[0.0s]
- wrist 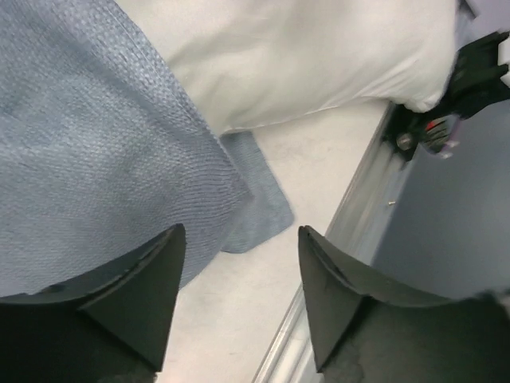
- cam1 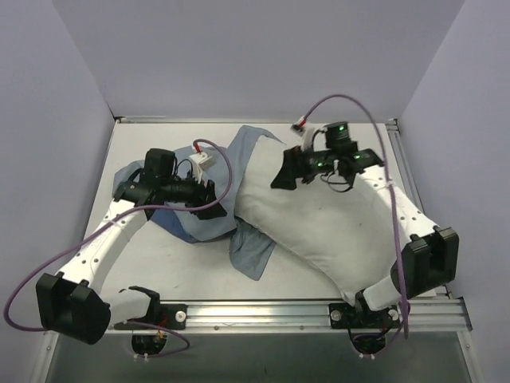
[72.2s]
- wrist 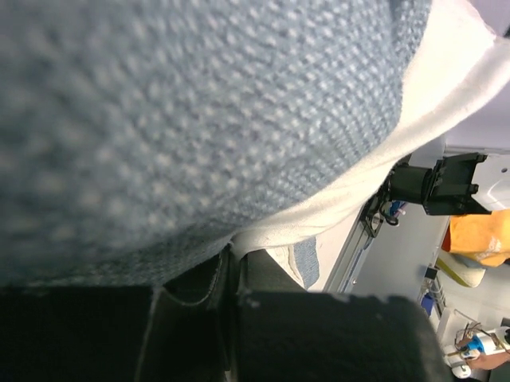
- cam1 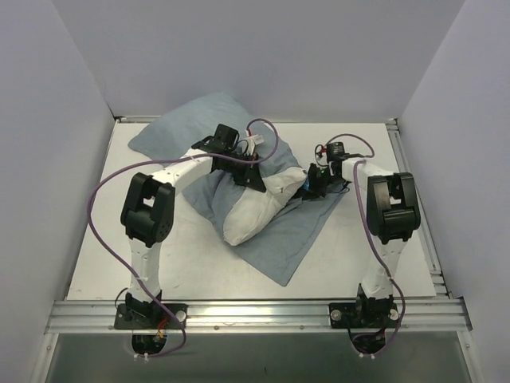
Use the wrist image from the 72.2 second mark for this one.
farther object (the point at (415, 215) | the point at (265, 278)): point at (415, 215)
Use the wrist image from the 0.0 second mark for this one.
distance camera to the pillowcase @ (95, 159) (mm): 167
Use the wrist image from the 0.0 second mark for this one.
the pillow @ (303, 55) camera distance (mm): 250
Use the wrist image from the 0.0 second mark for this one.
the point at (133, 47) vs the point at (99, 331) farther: point at (133, 47)
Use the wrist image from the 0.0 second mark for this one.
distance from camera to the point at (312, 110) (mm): 329
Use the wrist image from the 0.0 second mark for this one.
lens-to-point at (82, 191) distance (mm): 168
